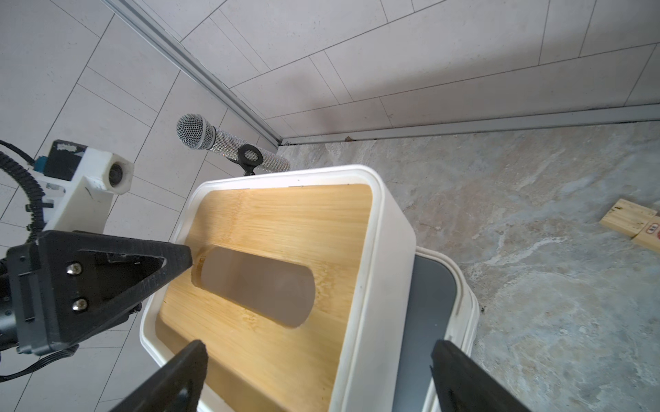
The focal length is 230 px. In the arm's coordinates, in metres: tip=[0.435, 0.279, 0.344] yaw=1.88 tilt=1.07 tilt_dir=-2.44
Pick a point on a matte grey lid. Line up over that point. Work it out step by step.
Matte grey lid: pixel (428, 303)
Going straight down, the gripper lands at: (344, 350)
Offset right in the image ~ 0.032 m
Offset up in the image ~ 0.022 m
Image right, in the arm's axes = (cos(yaw), sin(yaw)) = (cos(1.88), sin(1.88)) = (-0.304, 0.953)
Image up, in the arm's axes = (-sin(yaw), cos(yaw)) = (-0.953, -0.304)
Move = offset right * image right + offset up * image up = 0.032 * (-0.304, 0.953) + 0.022 * (-0.953, -0.304) = (-0.031, 0.024) m
Goal = tip + move = (0.435, 0.279) + (-0.031, 0.024) = (0.404, 0.303) m
Length of the move = sqrt((-0.031)**2 + 0.024**2) = 0.039 m
Lined up before moving (within 0.02 m)? 0.039 >= 0.02, so no
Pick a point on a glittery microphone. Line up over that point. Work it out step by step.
Glittery microphone: pixel (228, 143)
Going straight down, the gripper lands at: (344, 350)
Offset right in the image ~ -0.240 m
Offset up in the image ~ 0.292 m
Image right, in the arm's axes = (cos(yaw), sin(yaw)) = (cos(1.88), sin(1.88)) = (-0.304, 0.953)
Image up, in the arm's axes = (-sin(yaw), cos(yaw)) = (-0.953, -0.304)
Move = offset right * image right + offset up * image up = -0.240 * (-0.304, 0.953) + 0.292 * (-0.953, -0.304) = (-0.205, -0.317) m
Goal = tip + move = (0.435, 0.279) + (-0.205, -0.317) = (0.230, -0.038) m
Length of the move = sqrt((-0.205)**2 + (-0.317)**2) = 0.378 m
Lined up before moving (within 0.02 m)? 0.378 >= 0.02, so no
